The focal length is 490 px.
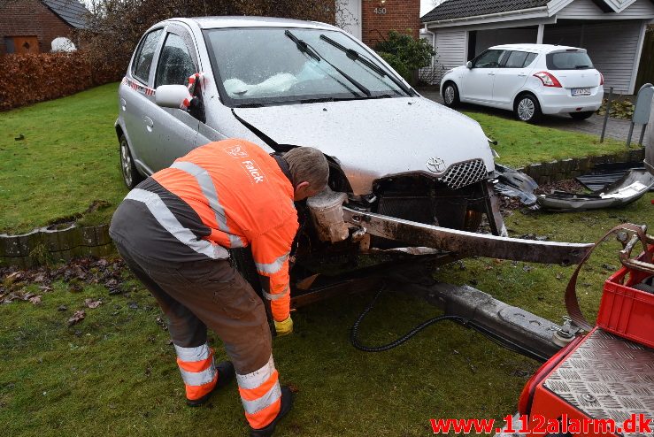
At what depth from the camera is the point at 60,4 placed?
92.6ft

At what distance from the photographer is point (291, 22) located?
4.43m

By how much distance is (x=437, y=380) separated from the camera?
9.95 feet

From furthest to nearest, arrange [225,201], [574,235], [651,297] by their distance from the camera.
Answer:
[574,235] → [225,201] → [651,297]

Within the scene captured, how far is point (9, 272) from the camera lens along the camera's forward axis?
440cm

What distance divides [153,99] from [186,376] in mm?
2824

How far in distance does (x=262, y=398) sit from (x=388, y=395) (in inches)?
31.1

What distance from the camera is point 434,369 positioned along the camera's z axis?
3143 mm

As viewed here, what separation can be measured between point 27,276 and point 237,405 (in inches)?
104

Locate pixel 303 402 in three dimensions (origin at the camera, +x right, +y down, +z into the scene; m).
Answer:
(-0.14, 1.08, 2.88)

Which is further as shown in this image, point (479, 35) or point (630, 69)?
point (479, 35)

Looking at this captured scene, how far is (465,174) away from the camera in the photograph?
306 cm

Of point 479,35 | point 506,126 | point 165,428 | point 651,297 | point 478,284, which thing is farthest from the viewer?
point 479,35

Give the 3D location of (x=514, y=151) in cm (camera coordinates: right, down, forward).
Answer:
(297, -106, 780)

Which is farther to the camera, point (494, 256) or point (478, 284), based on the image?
point (478, 284)

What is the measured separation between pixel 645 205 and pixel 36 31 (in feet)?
102

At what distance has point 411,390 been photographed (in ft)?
9.69

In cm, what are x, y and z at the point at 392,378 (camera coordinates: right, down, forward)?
(41, 99, 307)

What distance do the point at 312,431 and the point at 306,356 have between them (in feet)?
2.24

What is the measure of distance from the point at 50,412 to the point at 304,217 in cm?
182

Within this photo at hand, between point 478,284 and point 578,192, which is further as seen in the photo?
point 578,192

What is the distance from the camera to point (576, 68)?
11.1 m

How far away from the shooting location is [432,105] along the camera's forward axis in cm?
380
